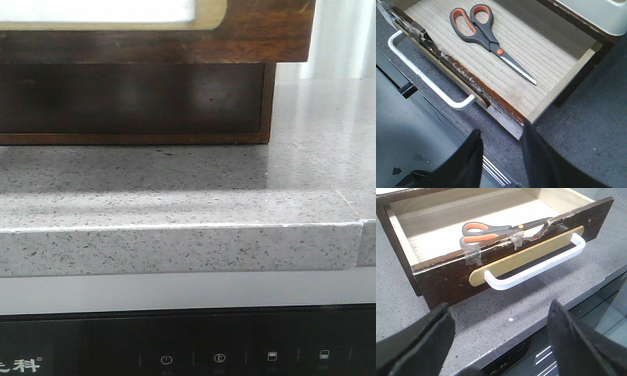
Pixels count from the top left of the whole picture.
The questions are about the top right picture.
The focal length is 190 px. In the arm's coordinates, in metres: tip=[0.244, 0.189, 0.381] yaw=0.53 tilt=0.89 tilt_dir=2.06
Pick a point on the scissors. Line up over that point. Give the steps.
Scissors: pixel (484, 34)
Going straight down, the gripper lands at: (498, 174)
Offset right in the picture ≈ -0.025 m
Offset up in the picture ≈ 0.215 m
Picture right, in the arm's axes = (cos(yaw), sin(yaw)) = (cos(0.53), sin(0.53)) = (0.863, 0.506)
Picture up, in the arm's axes = (-sin(yaw), cos(yaw)) = (-0.506, 0.863)
Move = offset right × picture right + offset up × picture up = -0.025 × (0.863, 0.506) + 0.215 × (-0.506, 0.863) = (-0.130, 0.173) m
New position = tip + move = (0.244, 0.189) + (-0.130, 0.173) = (0.114, 0.362) m
Length of the move = √((-0.130)² + 0.173²) = 0.216 m
Lined up to begin with (within 0.02 m)? 0.216 ≥ 0.02, so no
